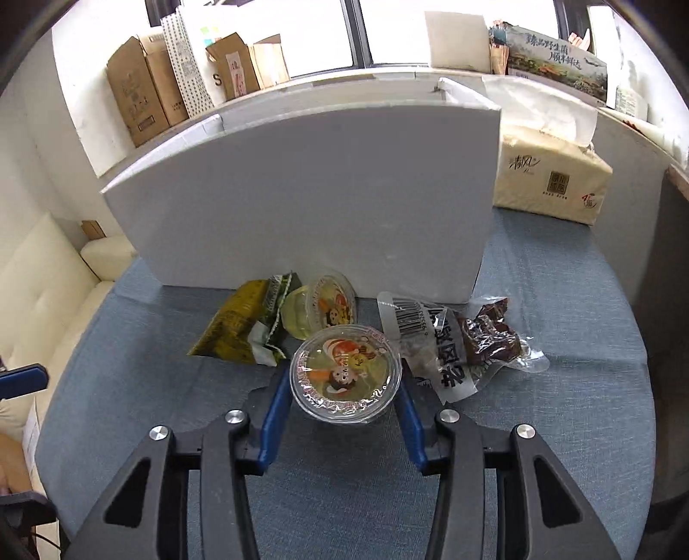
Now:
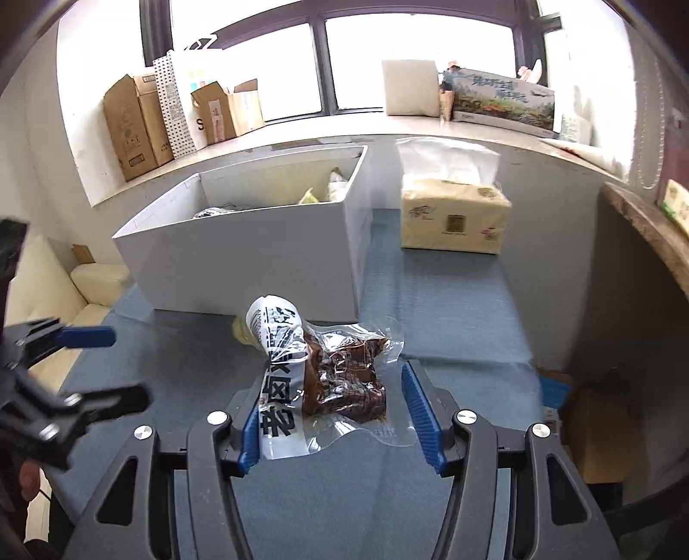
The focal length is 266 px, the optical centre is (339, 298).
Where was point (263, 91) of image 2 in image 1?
[286, 46]
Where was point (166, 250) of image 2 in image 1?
[172, 197]
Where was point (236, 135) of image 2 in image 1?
[259, 87]
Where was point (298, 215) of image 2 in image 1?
[424, 121]
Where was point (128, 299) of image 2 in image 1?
[131, 275]
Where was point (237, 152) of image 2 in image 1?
[267, 93]
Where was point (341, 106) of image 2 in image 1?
[376, 60]
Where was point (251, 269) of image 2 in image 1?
[318, 216]
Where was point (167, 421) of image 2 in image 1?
hidden
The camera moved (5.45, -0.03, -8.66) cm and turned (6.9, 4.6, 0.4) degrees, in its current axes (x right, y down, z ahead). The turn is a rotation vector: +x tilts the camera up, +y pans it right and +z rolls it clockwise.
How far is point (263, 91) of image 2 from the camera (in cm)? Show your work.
Same point in image 1: (286, 46)
Lens distortion: too large to triangulate
Estimated depth: about 76.7 cm
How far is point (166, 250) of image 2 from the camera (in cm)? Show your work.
Same point in image 1: (172, 197)
Lens distortion: too large to triangulate
Estimated depth: about 22.3 cm
